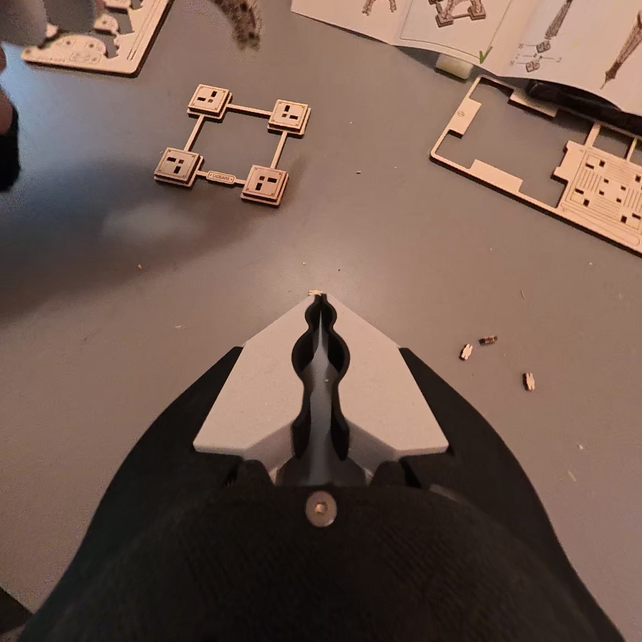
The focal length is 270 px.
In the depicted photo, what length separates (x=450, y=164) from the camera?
0.178 metres

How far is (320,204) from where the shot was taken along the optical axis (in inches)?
6.85

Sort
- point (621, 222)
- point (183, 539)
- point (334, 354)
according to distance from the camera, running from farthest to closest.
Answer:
point (621, 222) > point (334, 354) > point (183, 539)

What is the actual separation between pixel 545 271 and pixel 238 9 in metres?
0.198

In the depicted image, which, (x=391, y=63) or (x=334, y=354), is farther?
(x=391, y=63)

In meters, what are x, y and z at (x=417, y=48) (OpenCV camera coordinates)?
(0.076, -0.214, 0.212)

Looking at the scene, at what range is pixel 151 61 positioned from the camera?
0.207 m

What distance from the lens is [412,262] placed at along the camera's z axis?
0.535ft

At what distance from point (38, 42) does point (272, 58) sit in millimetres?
175

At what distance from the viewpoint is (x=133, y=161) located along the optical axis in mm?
182

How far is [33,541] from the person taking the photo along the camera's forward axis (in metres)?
0.123

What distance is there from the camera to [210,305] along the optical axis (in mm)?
155

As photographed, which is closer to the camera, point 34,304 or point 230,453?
point 230,453

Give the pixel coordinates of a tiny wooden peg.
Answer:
(316, 292)

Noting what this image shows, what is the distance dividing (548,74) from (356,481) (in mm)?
281

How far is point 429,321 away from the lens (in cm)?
15.3

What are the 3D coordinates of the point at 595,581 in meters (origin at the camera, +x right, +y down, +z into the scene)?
(0.122, 0.116, 0.120)

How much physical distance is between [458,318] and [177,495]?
0.151 metres
